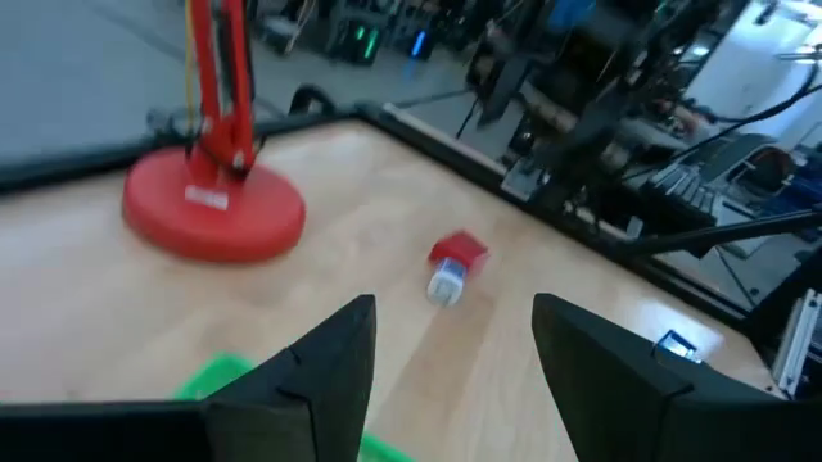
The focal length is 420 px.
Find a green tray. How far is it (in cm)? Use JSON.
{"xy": [226, 367], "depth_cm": 19.2}
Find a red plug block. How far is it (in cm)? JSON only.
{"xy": [457, 248], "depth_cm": 43.2}
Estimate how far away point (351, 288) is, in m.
0.360
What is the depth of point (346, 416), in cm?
7.8
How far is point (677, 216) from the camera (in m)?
0.767
